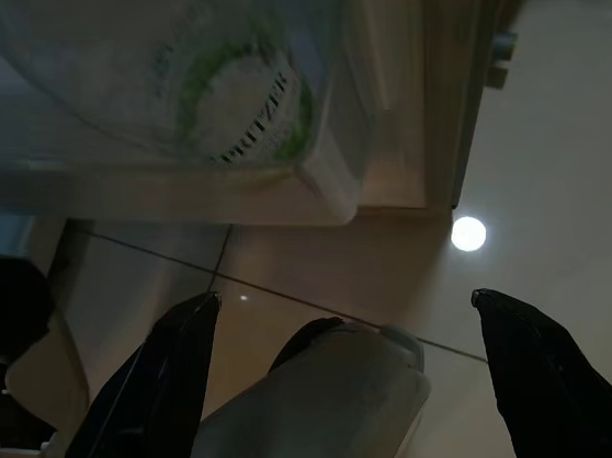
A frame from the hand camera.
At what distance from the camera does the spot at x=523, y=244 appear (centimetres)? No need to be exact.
53 cm
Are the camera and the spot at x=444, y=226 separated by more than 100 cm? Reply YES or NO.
NO
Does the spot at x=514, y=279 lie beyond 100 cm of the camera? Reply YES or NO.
NO
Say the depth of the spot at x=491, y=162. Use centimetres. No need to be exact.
56 cm
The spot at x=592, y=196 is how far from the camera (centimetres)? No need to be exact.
52 cm
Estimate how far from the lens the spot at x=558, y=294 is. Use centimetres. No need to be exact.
50 cm
